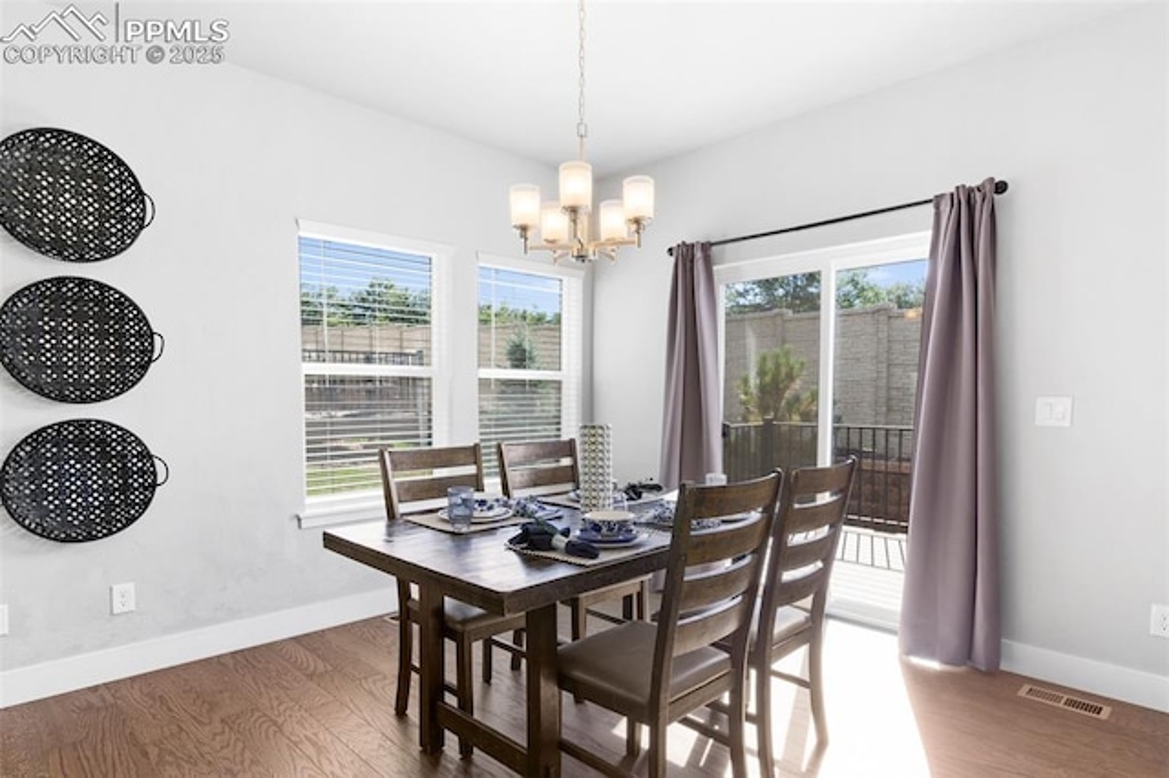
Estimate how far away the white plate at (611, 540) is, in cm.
195.8
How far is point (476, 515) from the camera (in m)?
2.319
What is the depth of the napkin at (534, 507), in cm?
245.7
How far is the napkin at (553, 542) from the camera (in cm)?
192.1
